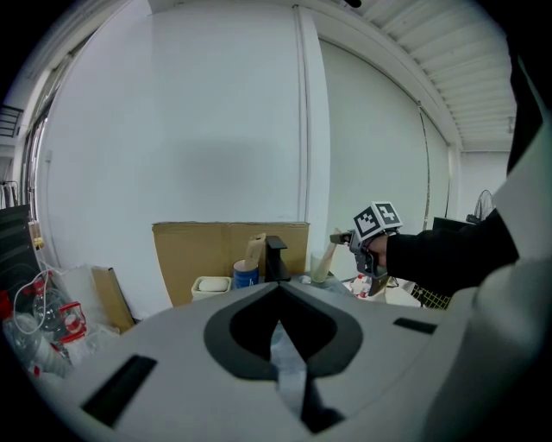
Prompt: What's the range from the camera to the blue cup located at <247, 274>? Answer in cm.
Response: Around 33.9 centimeters.

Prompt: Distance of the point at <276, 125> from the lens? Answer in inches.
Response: 17.5 inches or so.

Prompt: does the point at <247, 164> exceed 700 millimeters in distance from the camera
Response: No.

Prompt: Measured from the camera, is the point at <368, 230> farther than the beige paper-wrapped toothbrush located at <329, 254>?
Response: No.

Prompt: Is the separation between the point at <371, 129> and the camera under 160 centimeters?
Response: Yes.

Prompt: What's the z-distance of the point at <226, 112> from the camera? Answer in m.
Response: I'd estimate 0.395 meters.

